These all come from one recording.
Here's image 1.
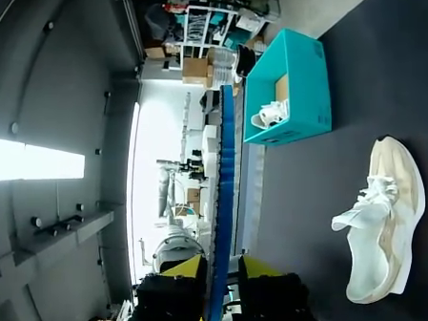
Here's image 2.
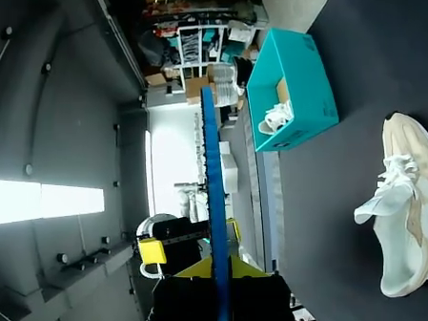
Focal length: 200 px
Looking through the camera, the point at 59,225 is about 2.30 m away.
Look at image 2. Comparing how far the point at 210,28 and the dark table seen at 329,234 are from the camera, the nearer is the dark table seen at 329,234.
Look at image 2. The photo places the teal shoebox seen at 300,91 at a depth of 0.43 m.
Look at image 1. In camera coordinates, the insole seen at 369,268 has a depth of 0.21 m.
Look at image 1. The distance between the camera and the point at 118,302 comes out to 4.23 m.
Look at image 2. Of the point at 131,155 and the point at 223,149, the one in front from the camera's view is the point at 223,149.
